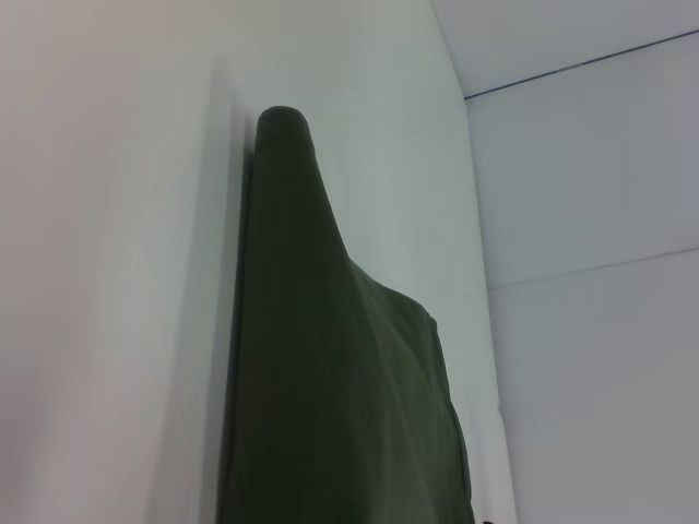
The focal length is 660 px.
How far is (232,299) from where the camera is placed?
0.918ft

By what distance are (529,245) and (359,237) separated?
605mm

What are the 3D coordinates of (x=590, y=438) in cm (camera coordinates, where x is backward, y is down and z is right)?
(-84.2, 21.6, 31.1)

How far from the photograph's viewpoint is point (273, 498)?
0.22 metres

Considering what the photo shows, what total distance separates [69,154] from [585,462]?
78.7cm

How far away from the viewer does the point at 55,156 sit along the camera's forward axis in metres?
0.20

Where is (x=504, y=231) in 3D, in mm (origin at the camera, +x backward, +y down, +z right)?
(-1038, -54, 252)

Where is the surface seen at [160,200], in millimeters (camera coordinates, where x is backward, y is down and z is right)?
(-244, -24, -67)

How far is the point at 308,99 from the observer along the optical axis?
1.383 ft

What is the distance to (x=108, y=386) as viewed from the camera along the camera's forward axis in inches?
7.84

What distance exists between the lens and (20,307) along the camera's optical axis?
17.5cm

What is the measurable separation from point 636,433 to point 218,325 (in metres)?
0.71

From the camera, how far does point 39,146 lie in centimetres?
19.3

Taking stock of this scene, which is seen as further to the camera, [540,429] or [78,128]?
[540,429]

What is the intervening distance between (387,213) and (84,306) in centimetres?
36.9

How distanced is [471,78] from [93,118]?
3.294ft

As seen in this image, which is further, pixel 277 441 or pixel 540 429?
pixel 540 429

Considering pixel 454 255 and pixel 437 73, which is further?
pixel 437 73

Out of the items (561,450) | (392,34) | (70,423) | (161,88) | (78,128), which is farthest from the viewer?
(561,450)

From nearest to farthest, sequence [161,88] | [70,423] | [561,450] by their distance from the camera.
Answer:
[70,423], [161,88], [561,450]

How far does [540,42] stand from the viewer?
1074 millimetres

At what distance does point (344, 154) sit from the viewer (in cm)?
47.1

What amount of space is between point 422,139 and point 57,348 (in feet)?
2.02
